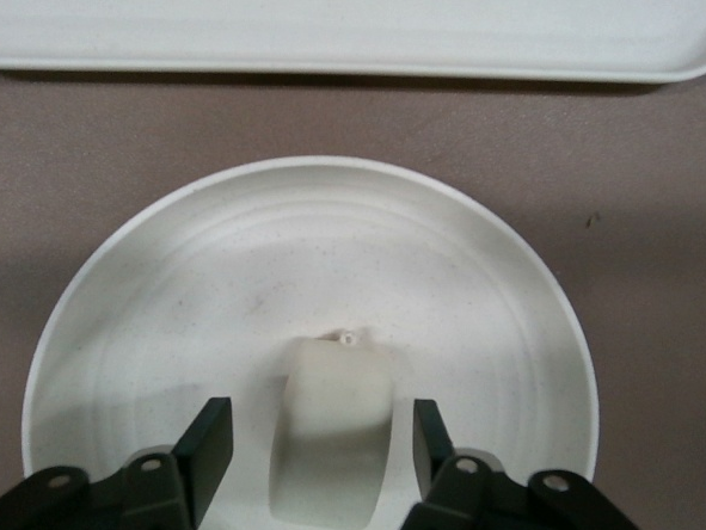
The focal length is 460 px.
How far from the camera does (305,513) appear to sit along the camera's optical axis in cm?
14.7

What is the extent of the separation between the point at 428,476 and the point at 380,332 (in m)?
0.060

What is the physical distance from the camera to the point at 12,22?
0.492 ft

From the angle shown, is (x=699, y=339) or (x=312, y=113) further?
(x=699, y=339)

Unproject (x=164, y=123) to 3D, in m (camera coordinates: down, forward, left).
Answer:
(-0.050, 0.162, 0.067)

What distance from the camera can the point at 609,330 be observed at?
0.602 feet

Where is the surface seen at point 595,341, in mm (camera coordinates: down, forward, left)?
(31, 184, -97)

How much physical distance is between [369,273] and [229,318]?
0.054 metres

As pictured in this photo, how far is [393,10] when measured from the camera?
16.2cm

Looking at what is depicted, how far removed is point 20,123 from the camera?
6.25 inches

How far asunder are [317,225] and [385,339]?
5.0 centimetres

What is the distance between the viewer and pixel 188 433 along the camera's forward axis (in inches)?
5.23

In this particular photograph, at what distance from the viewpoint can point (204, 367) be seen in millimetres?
172

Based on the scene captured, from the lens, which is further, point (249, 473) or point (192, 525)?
point (249, 473)

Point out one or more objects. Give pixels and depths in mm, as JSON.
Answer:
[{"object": "small pale bun", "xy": [329, 425], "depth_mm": 144}, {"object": "plate", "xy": [323, 240], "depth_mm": 166}]

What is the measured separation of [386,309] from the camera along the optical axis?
0.172m

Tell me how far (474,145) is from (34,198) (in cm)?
16.0

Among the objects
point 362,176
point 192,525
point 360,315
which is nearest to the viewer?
point 192,525
